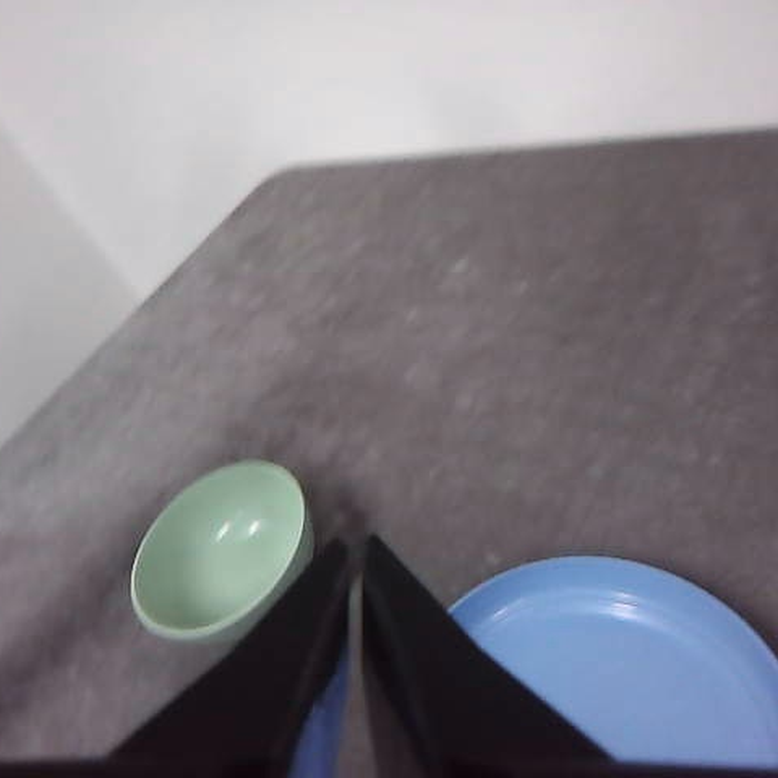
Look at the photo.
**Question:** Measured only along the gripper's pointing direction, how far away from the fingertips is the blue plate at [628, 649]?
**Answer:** 21.4 centimetres

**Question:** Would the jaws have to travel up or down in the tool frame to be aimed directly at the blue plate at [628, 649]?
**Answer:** down

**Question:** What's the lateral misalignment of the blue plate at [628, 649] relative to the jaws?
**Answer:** right 14.9 centimetres

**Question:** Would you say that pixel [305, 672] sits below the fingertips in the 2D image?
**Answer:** yes

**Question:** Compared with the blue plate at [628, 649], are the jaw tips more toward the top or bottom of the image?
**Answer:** top

